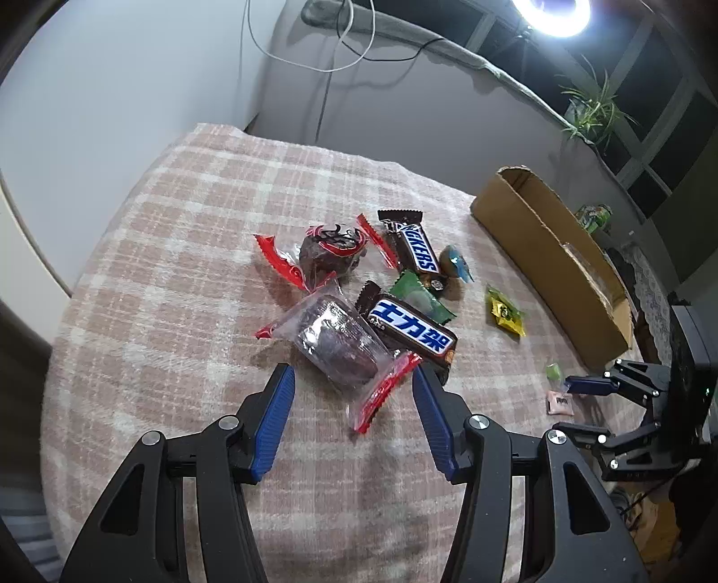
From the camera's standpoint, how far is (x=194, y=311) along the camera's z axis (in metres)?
0.14

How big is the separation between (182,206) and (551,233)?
0.33 metres

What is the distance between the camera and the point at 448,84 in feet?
1.57

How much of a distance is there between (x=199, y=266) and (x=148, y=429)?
103 mm

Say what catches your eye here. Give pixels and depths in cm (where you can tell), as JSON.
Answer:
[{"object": "pink checked tablecloth", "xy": [179, 268], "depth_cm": 14.8}, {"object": "window ledge", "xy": [404, 40]}]

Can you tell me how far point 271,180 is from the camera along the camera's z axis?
0.22m

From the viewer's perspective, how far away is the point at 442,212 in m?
0.27

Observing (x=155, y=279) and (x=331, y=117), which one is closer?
(x=155, y=279)

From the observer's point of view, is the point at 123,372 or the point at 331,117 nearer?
the point at 123,372

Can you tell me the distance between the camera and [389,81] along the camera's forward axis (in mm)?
489

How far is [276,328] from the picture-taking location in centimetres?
12.6

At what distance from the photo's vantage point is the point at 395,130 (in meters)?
0.60

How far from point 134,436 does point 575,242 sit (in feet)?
1.73

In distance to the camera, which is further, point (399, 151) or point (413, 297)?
point (399, 151)

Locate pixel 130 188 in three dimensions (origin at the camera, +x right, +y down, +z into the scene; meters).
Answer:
(-0.190, -0.094, 0.163)

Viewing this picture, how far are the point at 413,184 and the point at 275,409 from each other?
0.27 meters

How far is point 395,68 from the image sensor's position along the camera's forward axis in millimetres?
459

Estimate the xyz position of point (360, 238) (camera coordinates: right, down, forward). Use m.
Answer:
(0.004, -0.037, 0.171)
